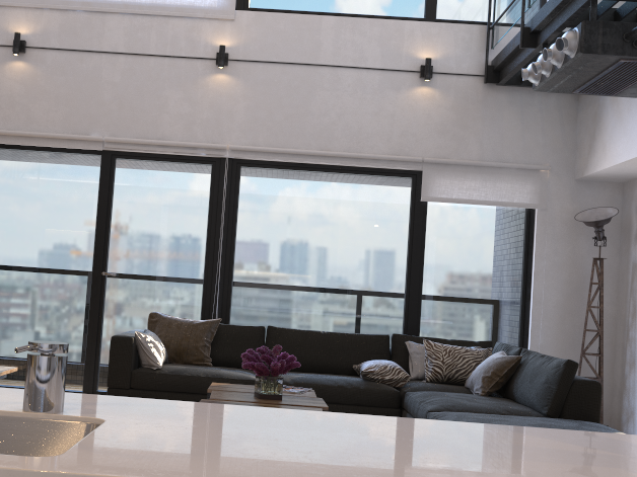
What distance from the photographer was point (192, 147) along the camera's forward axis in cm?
745

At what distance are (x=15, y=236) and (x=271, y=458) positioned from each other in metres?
6.52

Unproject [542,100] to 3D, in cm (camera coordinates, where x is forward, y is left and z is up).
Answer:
(762, -185, 114)

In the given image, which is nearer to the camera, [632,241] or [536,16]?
[536,16]

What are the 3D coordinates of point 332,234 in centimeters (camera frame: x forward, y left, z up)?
(755, -11, 3)

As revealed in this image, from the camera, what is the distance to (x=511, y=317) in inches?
299

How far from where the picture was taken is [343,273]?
24.7 feet

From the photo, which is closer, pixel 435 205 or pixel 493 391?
pixel 493 391

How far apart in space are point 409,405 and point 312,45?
10.6ft

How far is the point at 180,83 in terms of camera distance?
7483mm

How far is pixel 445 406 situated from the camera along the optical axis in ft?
17.5

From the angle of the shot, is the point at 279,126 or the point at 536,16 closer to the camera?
the point at 536,16

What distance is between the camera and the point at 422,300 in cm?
756

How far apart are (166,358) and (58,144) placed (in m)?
2.19

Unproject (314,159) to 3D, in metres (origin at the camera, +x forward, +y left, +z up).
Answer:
(7.49, 0.03, 0.66)

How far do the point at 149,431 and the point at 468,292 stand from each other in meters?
6.23

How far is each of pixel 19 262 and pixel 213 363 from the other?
1.95 meters

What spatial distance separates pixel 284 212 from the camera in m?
7.55

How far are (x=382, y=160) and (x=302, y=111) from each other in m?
0.78

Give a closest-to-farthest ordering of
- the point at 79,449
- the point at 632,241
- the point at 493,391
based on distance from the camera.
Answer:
1. the point at 79,449
2. the point at 493,391
3. the point at 632,241

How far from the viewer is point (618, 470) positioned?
1.55m

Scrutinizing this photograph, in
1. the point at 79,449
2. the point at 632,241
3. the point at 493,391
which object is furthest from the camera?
the point at 632,241

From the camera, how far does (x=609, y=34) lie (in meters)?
5.37
